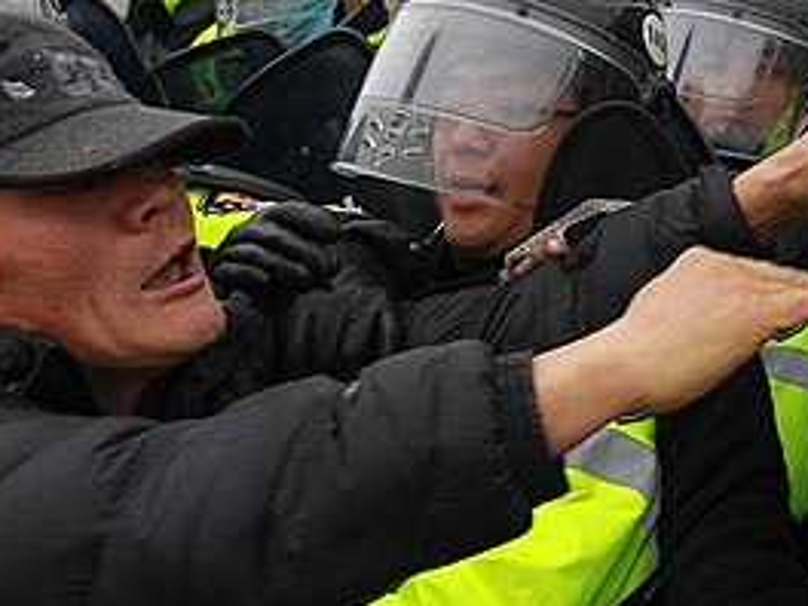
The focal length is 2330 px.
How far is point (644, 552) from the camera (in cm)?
186.6
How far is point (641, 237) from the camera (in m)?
2.02
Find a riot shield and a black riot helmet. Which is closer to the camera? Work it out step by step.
Riot shield: at (301, 111), depth ≈ 280.4 cm
Black riot helmet: at (527, 78), depth ≈ 226.6 cm
Depths: 226.6 < 280.4
Closer to the camera: black riot helmet
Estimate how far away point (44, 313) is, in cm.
171.3
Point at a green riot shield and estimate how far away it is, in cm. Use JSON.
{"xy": [212, 68], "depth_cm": 306.2}
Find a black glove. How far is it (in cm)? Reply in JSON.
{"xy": [310, 252], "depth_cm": 201.3}
